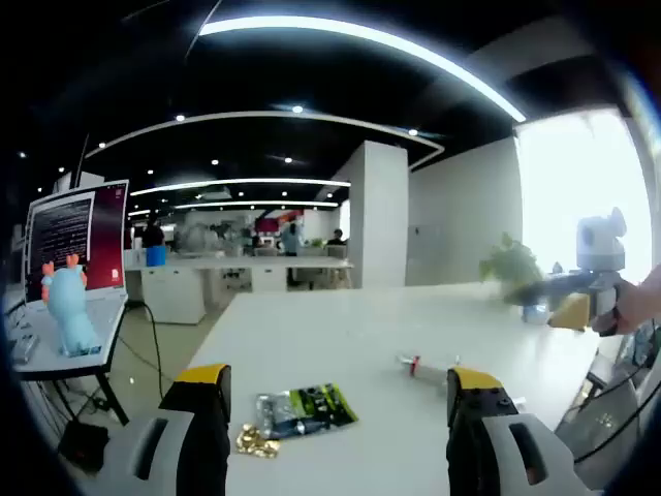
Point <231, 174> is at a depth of 4032 mm.
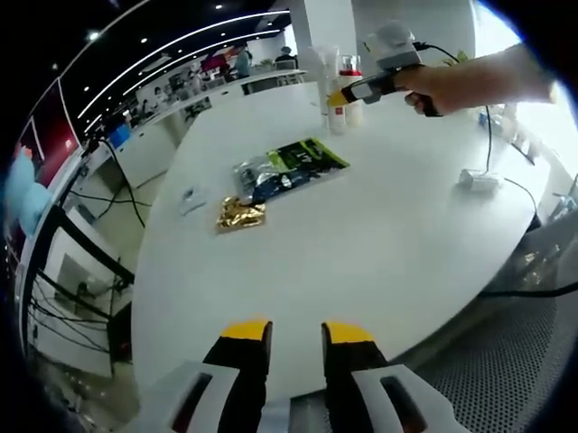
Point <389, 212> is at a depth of 200 mm.
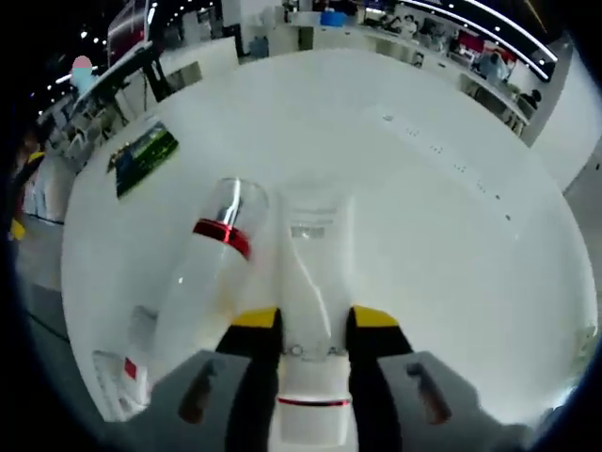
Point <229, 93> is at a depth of 290 mm.
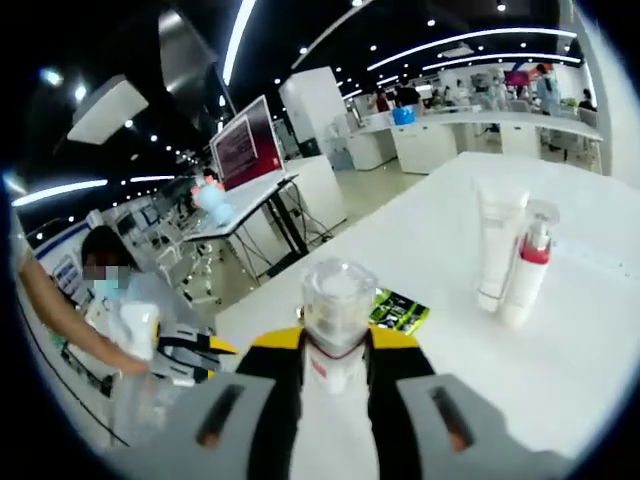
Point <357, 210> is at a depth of 2478 mm.
